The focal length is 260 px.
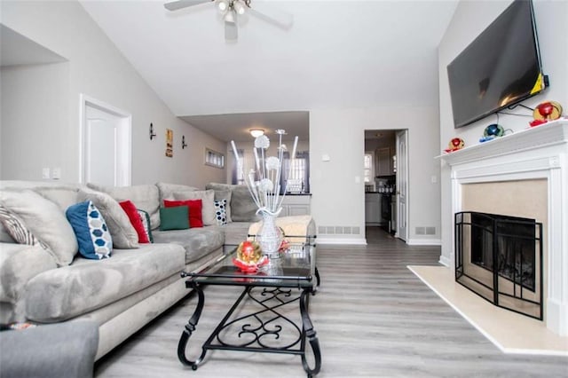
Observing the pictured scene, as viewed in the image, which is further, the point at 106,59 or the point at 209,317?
the point at 106,59

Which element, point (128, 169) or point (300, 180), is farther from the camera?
point (300, 180)

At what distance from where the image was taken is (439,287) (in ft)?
8.16

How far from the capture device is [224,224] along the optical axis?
359cm

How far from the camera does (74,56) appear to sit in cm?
292

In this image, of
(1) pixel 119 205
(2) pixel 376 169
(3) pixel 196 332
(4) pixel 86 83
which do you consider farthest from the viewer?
(2) pixel 376 169

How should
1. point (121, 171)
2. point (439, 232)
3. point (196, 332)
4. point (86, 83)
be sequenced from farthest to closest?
point (439, 232) > point (121, 171) > point (86, 83) > point (196, 332)

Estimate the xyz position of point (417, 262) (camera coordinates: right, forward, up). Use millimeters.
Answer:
(1730, 3420, -948)

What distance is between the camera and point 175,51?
369 cm

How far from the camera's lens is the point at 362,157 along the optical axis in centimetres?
473

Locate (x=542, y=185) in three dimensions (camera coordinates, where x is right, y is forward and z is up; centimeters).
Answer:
(178, 182, 2)

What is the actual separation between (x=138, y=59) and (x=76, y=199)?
8.81ft

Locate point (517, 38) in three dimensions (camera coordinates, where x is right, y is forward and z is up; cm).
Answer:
(175, 198, 113)

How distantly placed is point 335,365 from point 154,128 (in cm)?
430

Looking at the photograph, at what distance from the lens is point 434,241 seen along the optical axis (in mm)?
4578

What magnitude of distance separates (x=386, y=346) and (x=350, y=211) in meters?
3.32

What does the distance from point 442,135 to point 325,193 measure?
2074 millimetres

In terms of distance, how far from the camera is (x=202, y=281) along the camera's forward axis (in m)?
1.40

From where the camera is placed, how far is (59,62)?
2891mm

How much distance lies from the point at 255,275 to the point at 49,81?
328 cm

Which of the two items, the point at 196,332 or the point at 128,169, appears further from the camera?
the point at 128,169

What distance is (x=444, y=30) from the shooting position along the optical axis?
3.28 meters

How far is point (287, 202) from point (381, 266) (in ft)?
7.29
